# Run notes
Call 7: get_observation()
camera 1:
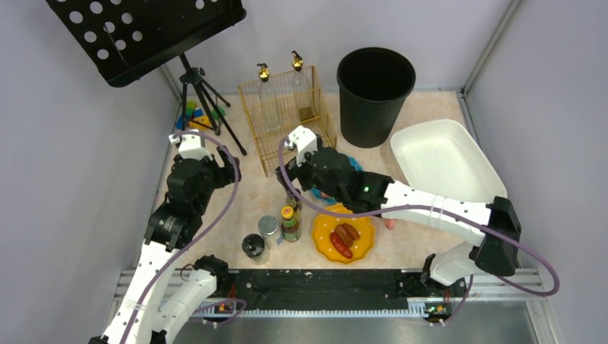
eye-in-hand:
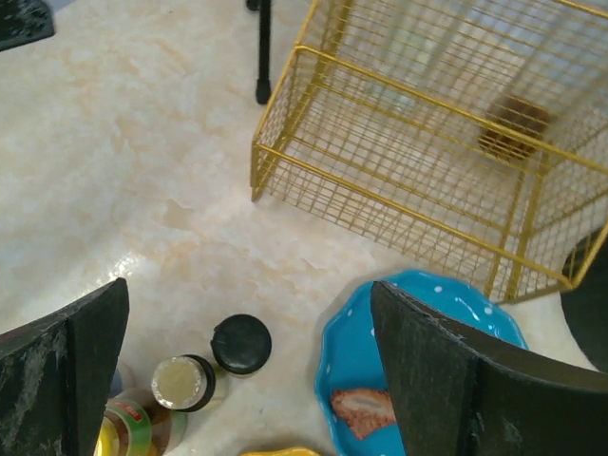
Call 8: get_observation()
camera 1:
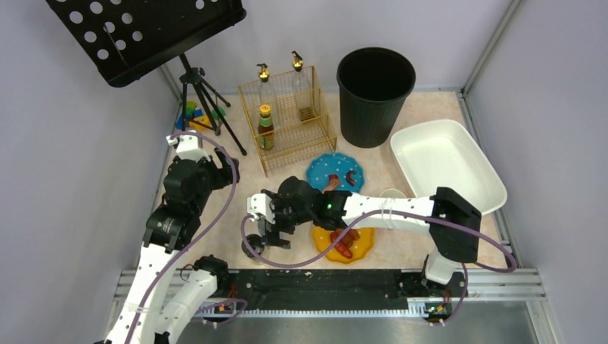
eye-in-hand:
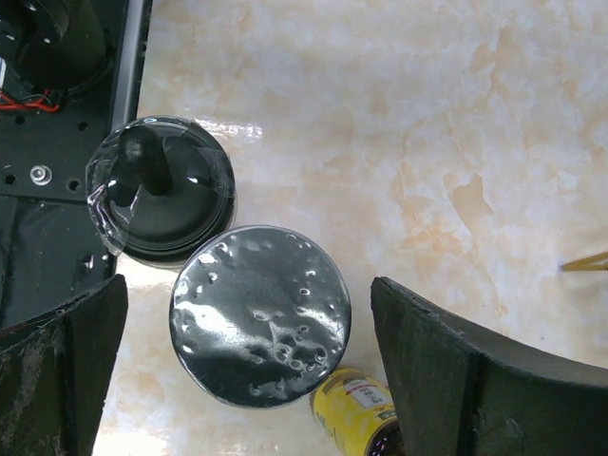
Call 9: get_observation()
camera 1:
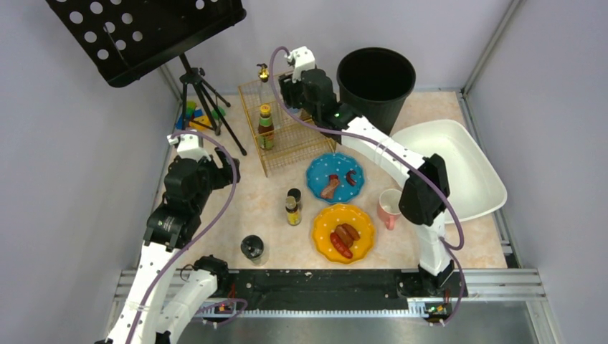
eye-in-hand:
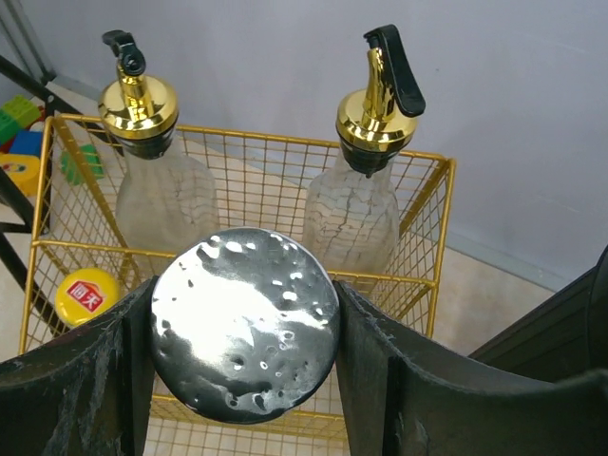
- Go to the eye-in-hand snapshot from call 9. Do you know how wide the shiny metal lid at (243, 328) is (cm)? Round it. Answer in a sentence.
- The true width of the shiny metal lid at (243, 328) is 5 centimeters.
